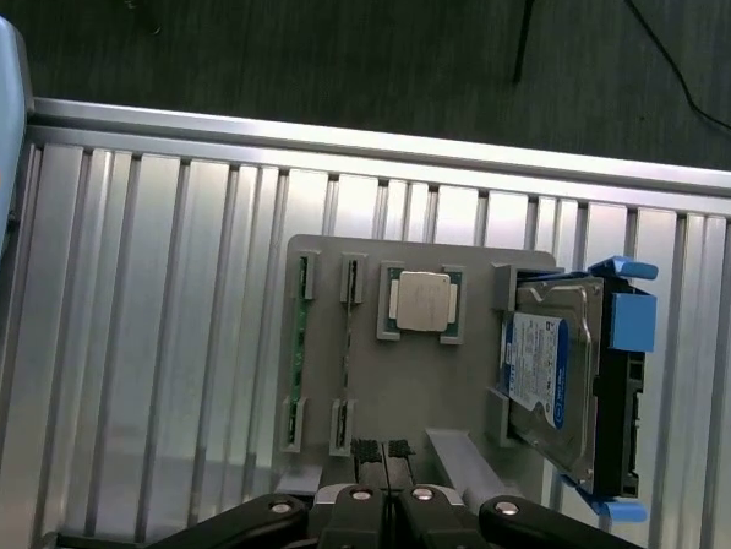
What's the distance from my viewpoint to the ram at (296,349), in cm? Approx. 35.2 cm.
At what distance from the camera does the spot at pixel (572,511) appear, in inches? Approx. 14.6 in.
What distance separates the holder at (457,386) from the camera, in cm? Approx. 36.8 cm.
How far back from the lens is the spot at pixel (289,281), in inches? Approx. 14.6 in.
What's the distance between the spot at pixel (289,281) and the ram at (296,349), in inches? Approx. 2.1 in.
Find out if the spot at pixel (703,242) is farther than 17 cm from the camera Yes.
